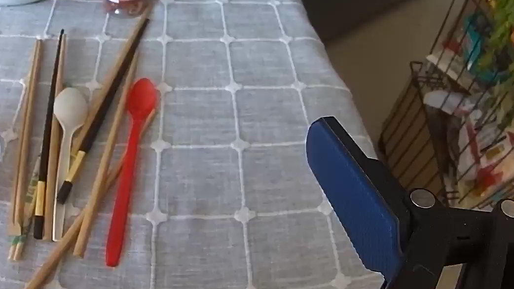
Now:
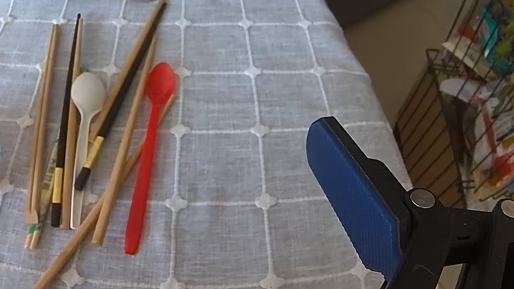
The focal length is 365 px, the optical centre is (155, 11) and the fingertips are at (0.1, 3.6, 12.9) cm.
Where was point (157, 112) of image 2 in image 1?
[138, 127]
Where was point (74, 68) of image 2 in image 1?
[57, 83]
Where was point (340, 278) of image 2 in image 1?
out of view
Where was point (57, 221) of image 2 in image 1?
[40, 233]
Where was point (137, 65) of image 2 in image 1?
[119, 80]
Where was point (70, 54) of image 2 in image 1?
[53, 69]
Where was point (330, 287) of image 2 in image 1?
out of view
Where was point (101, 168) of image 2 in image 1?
[83, 182]
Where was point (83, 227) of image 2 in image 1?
[65, 239]
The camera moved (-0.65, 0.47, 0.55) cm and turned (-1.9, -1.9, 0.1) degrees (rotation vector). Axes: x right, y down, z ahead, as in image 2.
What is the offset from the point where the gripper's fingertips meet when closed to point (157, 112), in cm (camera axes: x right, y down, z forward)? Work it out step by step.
In image 1: (138, 127)
Lens distortion: small
Corrected for the turn = (138, 127) rotated by (1.9, 1.9, -0.1) degrees = (150, 114)
Parallax in x = 150 - 157 = -7 px, too small to triangulate
Estimated depth: about 32.4 cm
Right of the camera: about 0.2 cm
Down from the camera: about 9.2 cm
Offset = (right, down, depth) - fingertips = (0.2, 9.2, 32.4) - (0.1, 3.6, 12.9) = (0.1, 5.6, 19.5) cm
Between the fingers? no
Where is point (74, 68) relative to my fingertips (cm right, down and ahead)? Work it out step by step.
In image 1: (57, 83)
Lens distortion: small
Corrected for the turn = (57, 83) rotated by (1.9, 1.9, -0.1) degrees = (71, 70)
Parallax in x = 71 - 74 = -3 px, too small to triangulate
Estimated depth: about 36.0 cm
Right of the camera: about -8.2 cm
Down from the camera: about 5.8 cm
Offset = (right, down, depth) - fingertips = (-8.2, 5.8, 36.0) - (0.1, 3.6, 12.9) = (-8.3, 2.2, 23.1) cm
Between the fingers? no
